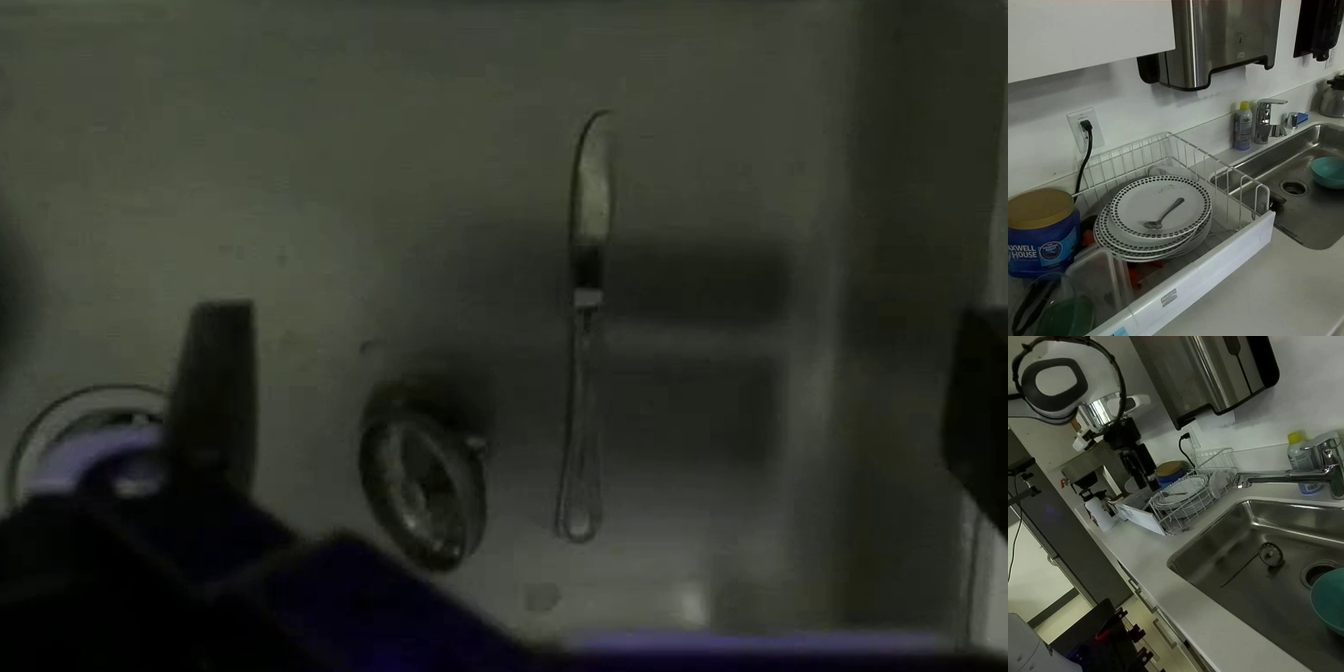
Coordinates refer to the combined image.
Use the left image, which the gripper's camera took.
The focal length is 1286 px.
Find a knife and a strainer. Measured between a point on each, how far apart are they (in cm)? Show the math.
Knife: at (583, 223), depth ≈ 60.2 cm
Strainer: at (424, 483), depth ≈ 63.0 cm
Difference across the image ≈ 14.6 cm
Depth difference = 63.0 - 60.2 = 2.8 cm
Total distance = √(difference across the image² + depth difference²) = √(14.6² + 2.8²) = 14.9 cm
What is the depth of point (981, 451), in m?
0.153
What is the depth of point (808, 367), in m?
0.605
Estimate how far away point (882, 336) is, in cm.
55.1
